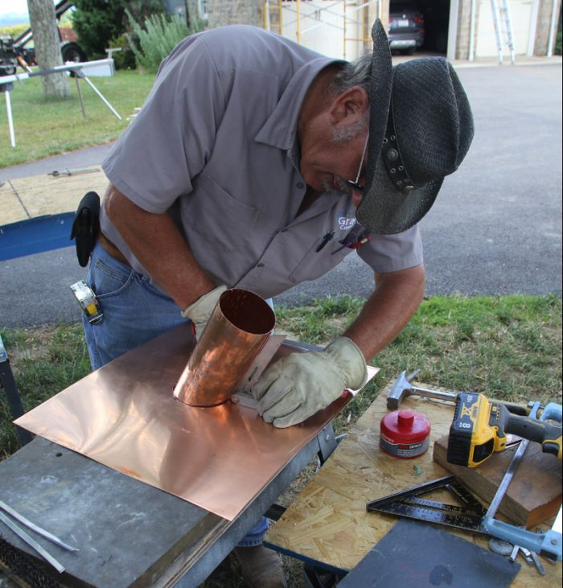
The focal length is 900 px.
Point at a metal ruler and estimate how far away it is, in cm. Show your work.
Pixel: (433, 507)
Opposite edges: (368, 502), (484, 510)
Apparent span = √((484 − 368)² + (510 − 502)²) = 116 px
True span ≈ 17.5 cm
Depth = focal length × true span ÷ apparent span = 900 × 17.5 ÷ 116 = 135.8 cm
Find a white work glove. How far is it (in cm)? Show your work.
Pixel: (309, 382)
Opposite edges: (258, 408), (363, 354)
Apparent span = √((363 − 258)² + (408 − 354)²) = 118 px
True span ≈ 19.0 cm
Depth = focal length × true span ÷ apparent span = 900 × 19.0 ÷ 118 = 144.9 cm
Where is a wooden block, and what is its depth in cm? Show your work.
Pixel: (523, 485)
Opposite edges: (433, 456), (560, 498)
Apparent span = √((560 − 433)² + (498 − 456)²) = 134 px
True span ≈ 19.6 cm
Depth = focal length × true span ÷ apparent span = 900 × 19.6 ÷ 134 = 131.6 cm
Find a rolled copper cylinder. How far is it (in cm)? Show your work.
Pixel: (225, 348)
Opposite edges: (191, 405), (257, 296)
Apparent span = √((257 − 191)² + (405 − 296)²) = 127 px
True span ≈ 20.2 cm
Depth = focal length × true span ÷ apparent span = 900 × 20.2 ÷ 127 = 143.1 cm
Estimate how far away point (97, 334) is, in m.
1.845
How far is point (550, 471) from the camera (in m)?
1.328
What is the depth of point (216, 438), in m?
1.383
